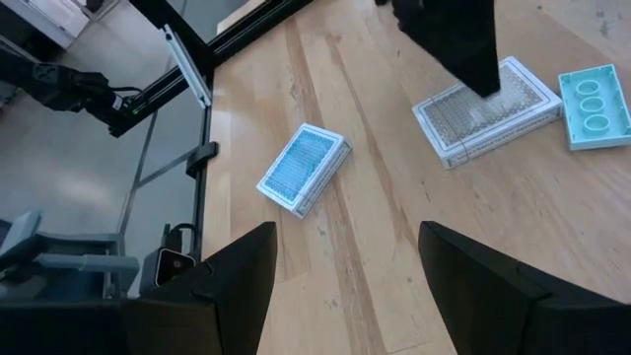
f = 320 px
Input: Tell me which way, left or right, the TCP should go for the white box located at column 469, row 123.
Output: right
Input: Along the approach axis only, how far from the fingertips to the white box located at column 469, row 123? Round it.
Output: approximately 15 centimeters
